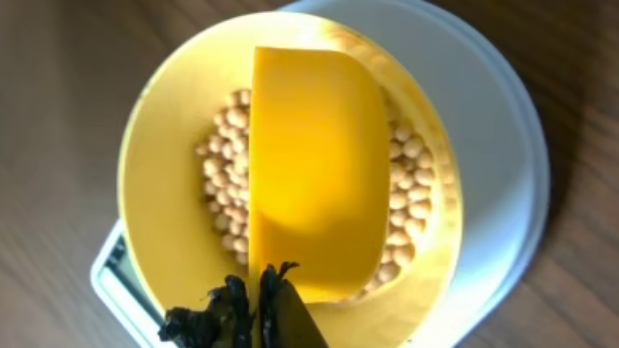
Turning the image 90 degrees counterclockwise, in which half would the scale at (461, 72) land, bottom or top?
Answer:
Top
Was the camera aimed too far left to have the scale at (461, 72) centred?
Answer:
Yes
